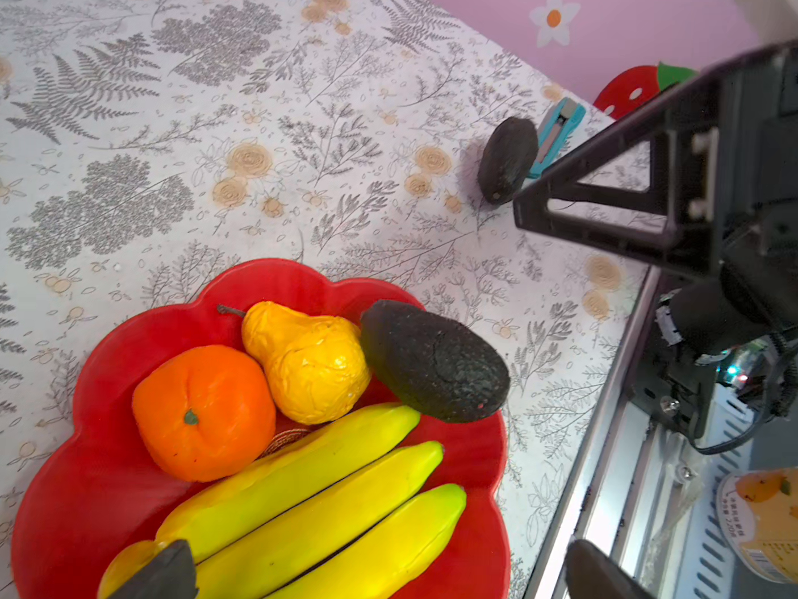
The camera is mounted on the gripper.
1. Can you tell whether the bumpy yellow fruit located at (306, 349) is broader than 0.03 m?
yes
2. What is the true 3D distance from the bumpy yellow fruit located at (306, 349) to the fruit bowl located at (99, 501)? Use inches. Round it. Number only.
5
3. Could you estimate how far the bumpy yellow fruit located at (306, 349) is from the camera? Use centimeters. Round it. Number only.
21
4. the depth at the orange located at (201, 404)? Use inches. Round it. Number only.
8
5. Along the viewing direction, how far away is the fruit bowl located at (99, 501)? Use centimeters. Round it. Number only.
20
